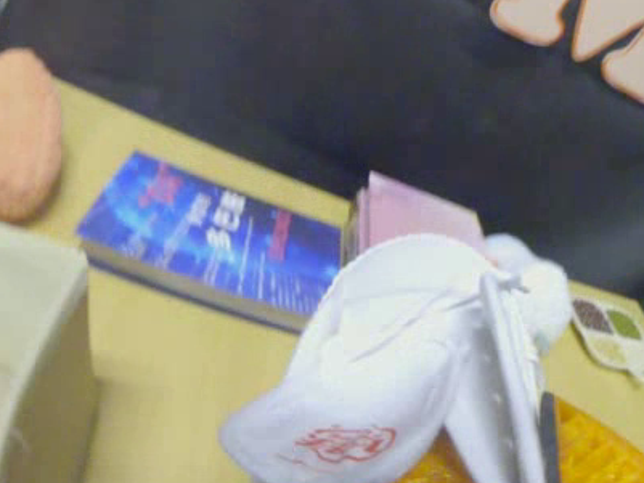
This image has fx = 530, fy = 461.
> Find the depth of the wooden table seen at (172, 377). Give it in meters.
about 0.413 m
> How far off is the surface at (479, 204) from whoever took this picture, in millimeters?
about 838 mm
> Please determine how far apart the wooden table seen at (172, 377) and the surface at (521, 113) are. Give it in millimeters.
about 635 mm
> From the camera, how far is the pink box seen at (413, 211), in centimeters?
about 60.9 cm
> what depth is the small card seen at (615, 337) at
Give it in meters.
about 0.658 m
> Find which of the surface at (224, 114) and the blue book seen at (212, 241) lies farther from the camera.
the surface at (224, 114)
